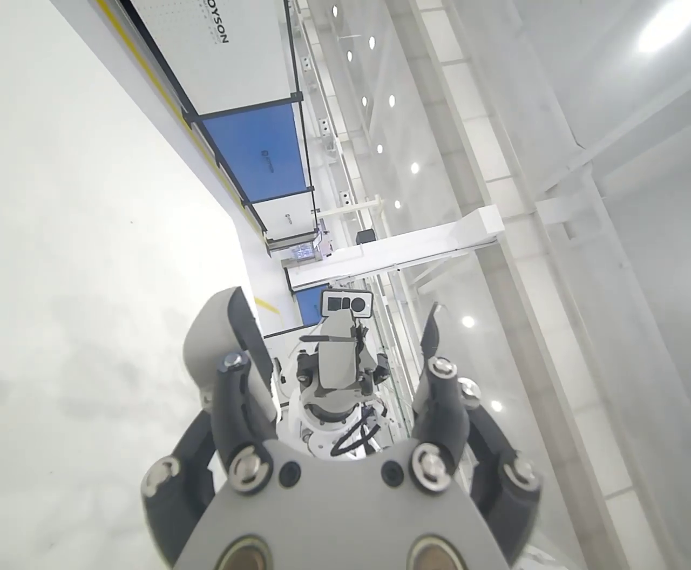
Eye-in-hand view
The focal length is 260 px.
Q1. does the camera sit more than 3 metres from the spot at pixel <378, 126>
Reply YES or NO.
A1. YES.

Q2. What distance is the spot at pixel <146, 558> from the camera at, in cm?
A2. 18.4

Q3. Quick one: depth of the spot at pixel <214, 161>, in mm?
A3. 2291

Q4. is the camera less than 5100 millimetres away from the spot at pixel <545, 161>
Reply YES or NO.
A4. YES.

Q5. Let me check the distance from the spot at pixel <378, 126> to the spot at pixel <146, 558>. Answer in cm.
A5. 655.9

